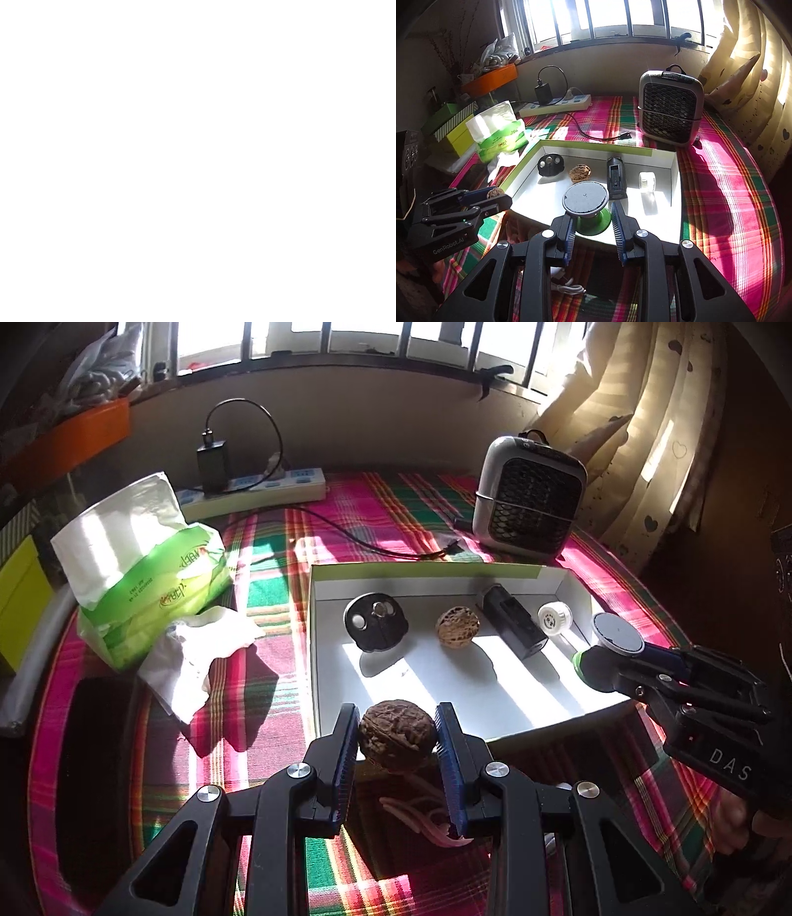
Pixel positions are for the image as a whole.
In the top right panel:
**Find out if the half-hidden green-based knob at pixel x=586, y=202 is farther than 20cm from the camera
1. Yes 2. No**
2

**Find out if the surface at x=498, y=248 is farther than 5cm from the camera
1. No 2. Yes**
2

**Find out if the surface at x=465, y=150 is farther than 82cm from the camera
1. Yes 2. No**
2

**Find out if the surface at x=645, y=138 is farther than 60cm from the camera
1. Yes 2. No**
2

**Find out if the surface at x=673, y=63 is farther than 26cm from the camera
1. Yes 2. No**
1

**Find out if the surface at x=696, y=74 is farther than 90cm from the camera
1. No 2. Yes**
1

